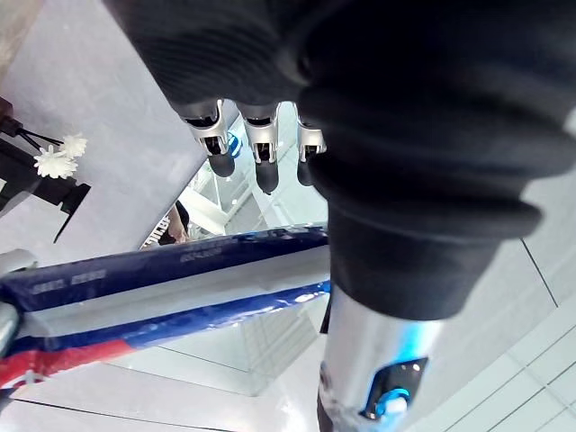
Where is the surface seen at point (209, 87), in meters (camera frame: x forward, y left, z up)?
(0.074, 0.024, 0.038)

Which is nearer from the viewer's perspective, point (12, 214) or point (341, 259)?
point (341, 259)

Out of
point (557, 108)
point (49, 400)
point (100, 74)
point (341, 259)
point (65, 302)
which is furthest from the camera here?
point (49, 400)

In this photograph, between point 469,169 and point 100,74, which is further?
point 100,74

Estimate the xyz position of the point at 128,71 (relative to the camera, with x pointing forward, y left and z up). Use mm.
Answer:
(436, 269, 250)

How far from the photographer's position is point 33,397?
0.697 m

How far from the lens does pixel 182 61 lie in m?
0.065

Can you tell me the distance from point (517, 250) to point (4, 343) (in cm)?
131.5

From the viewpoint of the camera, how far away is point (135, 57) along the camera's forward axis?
1.416 ft

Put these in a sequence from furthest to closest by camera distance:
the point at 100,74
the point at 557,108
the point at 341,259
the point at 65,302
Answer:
the point at 100,74 → the point at 65,302 → the point at 341,259 → the point at 557,108

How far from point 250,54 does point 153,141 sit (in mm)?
513

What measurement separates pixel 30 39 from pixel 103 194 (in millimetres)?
247

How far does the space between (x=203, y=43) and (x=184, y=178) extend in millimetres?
524

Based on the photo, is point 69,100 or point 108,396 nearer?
point 69,100

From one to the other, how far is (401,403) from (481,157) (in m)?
0.073

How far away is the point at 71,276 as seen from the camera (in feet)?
0.321

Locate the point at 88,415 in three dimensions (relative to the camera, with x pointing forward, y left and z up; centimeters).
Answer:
(74.1, 56.5, -51.1)

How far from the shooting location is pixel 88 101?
17.17 inches

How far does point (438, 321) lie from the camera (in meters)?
0.065

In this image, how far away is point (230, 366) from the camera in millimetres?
972

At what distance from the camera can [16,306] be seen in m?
0.089

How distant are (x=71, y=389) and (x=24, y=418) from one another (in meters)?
0.106

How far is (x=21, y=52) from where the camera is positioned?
382 millimetres
